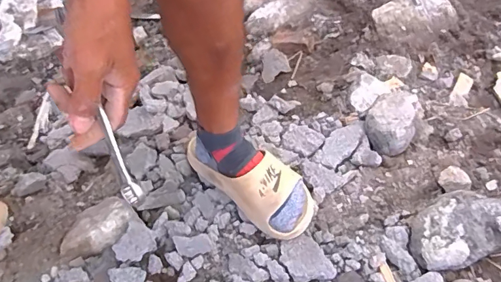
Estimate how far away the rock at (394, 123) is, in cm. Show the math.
Edge pixels: (392, 90), (392, 156)
Physical size: about 13.1 cm
Size in the image = 156 - 90 = 66 px
Focal length: about 440 px
Distance = focal length * physical size / size in the image = 440 * 13.1 / 66 = 87.3 cm
